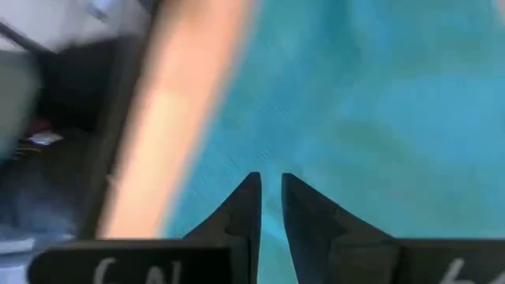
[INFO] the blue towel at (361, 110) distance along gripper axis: 5.7cm
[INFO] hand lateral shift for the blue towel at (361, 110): 5.5cm to the right
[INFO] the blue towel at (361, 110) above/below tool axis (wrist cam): 1.9cm up
